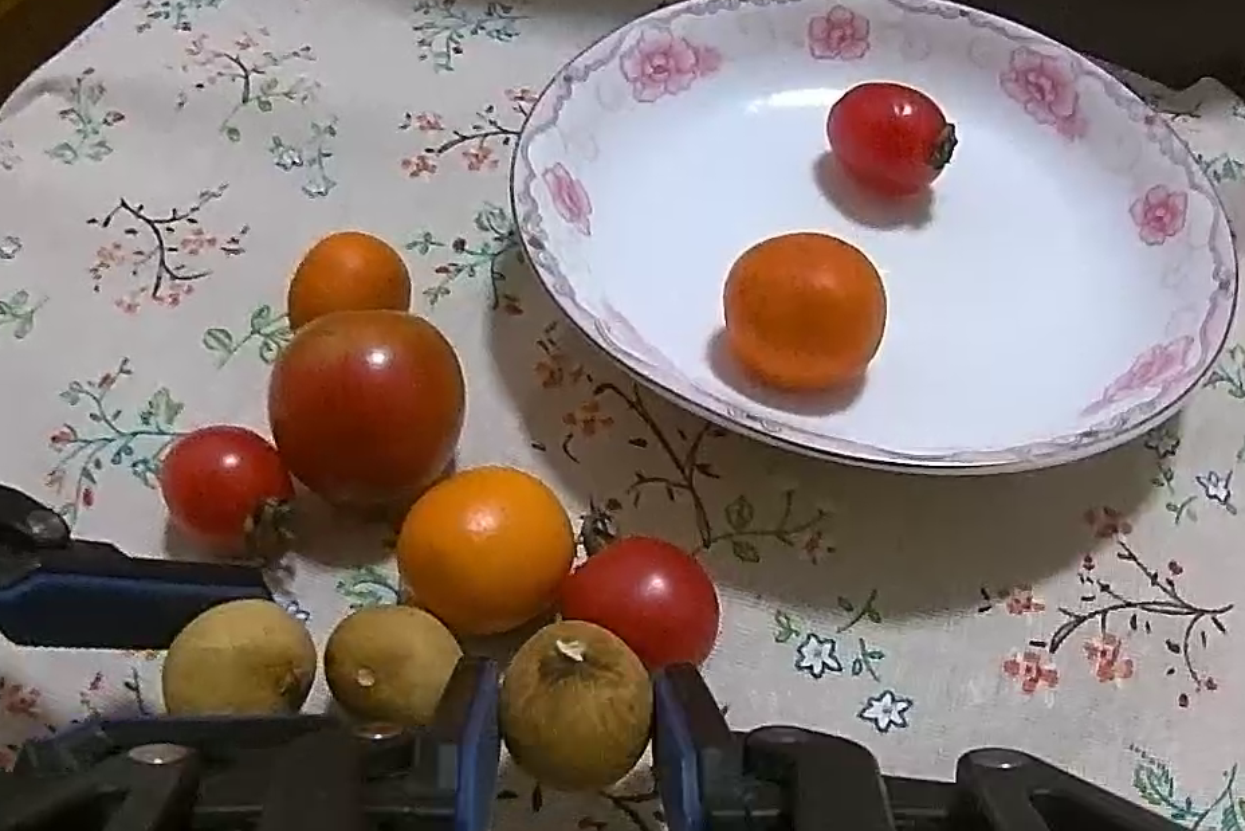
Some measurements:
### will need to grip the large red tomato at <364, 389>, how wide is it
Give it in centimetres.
That'd be about 4.1cm.

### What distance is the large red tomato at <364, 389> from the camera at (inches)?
I'd say 7.7in.

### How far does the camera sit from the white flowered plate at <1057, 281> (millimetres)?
It's about 237mm away.

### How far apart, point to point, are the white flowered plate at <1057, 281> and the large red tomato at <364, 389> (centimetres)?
17.6cm

